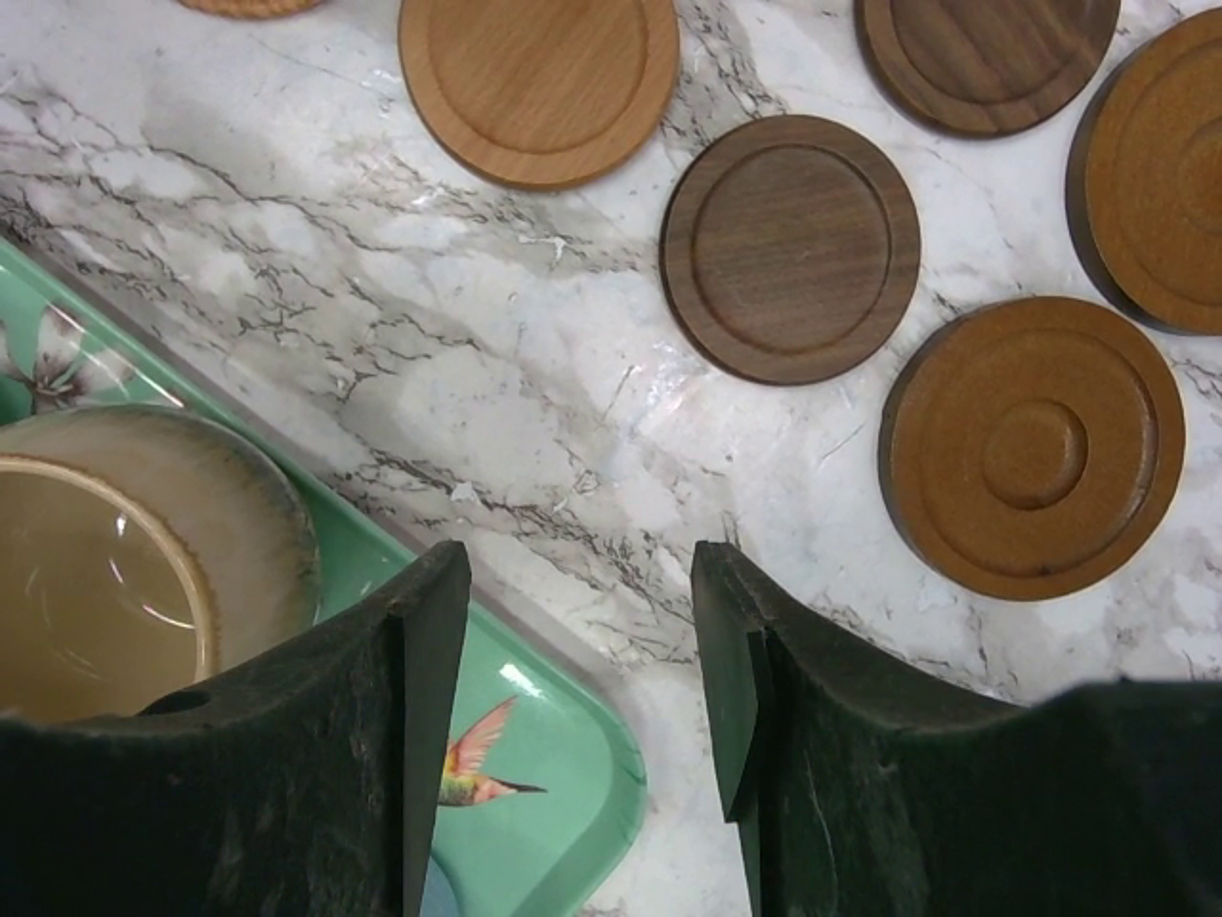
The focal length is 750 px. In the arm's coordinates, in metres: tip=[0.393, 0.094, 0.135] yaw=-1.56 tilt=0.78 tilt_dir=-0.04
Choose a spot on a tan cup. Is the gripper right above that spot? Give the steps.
Tan cup: pixel (142, 587)
Spot straight below the gripper: (571, 478)
Offset right in the picture ~ -0.141 m
Offset up in the picture ~ -0.031 m
Picture right, in the arm's axes = (cos(yaw), sin(yaw)) = (cos(-1.56), sin(-1.56)) = (0.011, -1.000)
Picture up, in the arm's axes = (-sin(yaw), cos(yaw)) = (1.000, 0.011)
Move = offset right * picture right + offset up * picture up = -0.141 * (0.011, -1.000) + (-0.031) * (1.000, 0.011) = (-0.033, 0.141) m
Goal = tip + move = (0.393, 0.094) + (-0.033, 0.141) = (0.360, 0.235) m
Length of the move = sqrt((-0.033)**2 + 0.141**2) = 0.145 m
Lined up (within 0.02 m)? 0.145 >= 0.02, so no
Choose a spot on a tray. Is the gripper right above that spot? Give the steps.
Tray: pixel (527, 854)
Spot straight below the gripper: (571, 478)
Offset right in the picture ~ -0.019 m
Offset up in the picture ~ -0.144 m
Picture right, in the arm's axes = (cos(yaw), sin(yaw)) = (cos(-1.56), sin(-1.56)) = (0.011, -1.000)
Picture up, in the arm's axes = (-sin(yaw), cos(yaw)) = (1.000, 0.011)
Move = offset right * picture right + offset up * picture up = -0.019 * (0.011, -1.000) + (-0.144) * (1.000, 0.011) = (-0.144, 0.017) m
Goal = tip + move = (0.393, 0.094) + (-0.144, 0.017) = (0.249, 0.111) m
Length of the move = sqrt((-0.144)**2 + 0.017**2) = 0.145 m
Lined up (within 0.02 m)? 0.145 >= 0.02, so no
